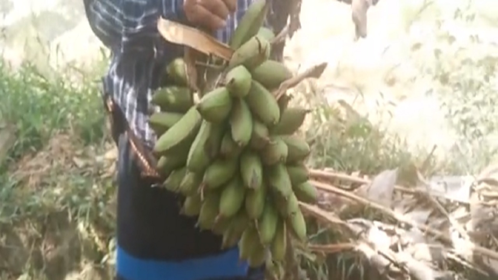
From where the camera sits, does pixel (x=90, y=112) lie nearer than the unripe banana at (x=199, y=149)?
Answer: no
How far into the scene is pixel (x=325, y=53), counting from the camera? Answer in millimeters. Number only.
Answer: 2961
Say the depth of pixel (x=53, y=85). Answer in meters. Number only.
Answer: 2.988
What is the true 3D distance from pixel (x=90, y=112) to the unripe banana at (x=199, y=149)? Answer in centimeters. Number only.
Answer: 55.5
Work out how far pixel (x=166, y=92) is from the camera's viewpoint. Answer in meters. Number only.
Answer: 2.562
